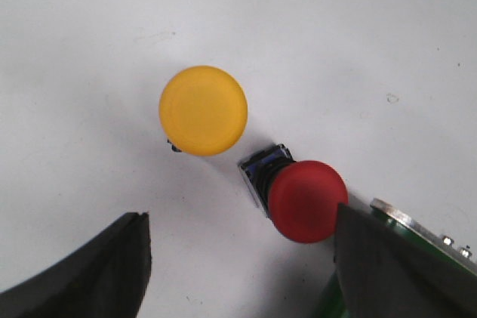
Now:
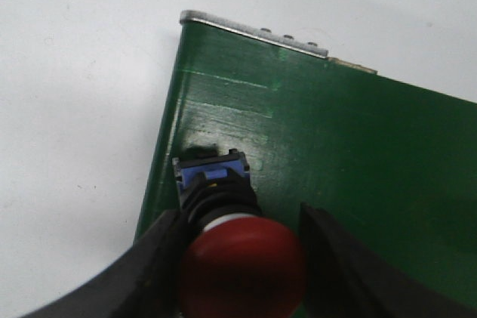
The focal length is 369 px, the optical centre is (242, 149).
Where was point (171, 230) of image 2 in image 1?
on the gripper
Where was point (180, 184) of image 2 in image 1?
out of view
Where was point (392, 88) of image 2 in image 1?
out of view
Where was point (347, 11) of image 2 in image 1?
out of view
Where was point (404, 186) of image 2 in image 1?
out of view
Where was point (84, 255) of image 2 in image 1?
out of view
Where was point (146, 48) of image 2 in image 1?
hidden
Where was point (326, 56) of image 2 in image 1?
out of view
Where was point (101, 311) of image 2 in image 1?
on the gripper
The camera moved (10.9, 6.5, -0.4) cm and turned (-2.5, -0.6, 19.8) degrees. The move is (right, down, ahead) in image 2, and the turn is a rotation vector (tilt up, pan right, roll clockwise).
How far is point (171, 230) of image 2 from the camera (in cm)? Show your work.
Same point in image 1: it moves with the camera, so can't triangulate
Estimated depth ≈ 10.5 cm
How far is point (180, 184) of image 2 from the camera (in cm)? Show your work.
Same point in image 1: out of view, so can't triangulate
Estimated depth ≈ 15.9 cm
